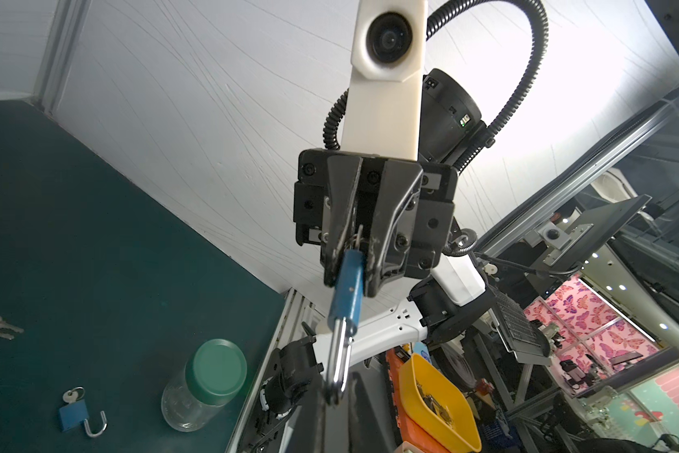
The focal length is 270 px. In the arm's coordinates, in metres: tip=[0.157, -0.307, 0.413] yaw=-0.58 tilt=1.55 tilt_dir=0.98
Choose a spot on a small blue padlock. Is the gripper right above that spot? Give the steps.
Small blue padlock: at (345, 291)
Going straight down, the gripper lands: below the image
Gap right in the image ≈ -0.013 m
Gap up in the image ≈ 0.019 m
Image right, in the arm's axes = (cos(yaw), sin(yaw)) = (cos(-0.58), sin(-0.58)) = (0.836, -0.548)
Image up, in the arm's axes = (-sin(yaw), cos(yaw)) = (0.548, 0.836)
Move = gap right × image right + gap up × image up = -0.013 × (0.836, -0.548) + 0.019 × (0.548, 0.836) = (0.000, 0.023) m
New position = tip + move = (0.157, -0.307) + (0.000, 0.023) = (0.157, -0.284) m
Distance to move = √(0.000² + 0.023²) = 0.023 m
Lined up (within 0.02 m)? 0.023 ≥ 0.02, so no
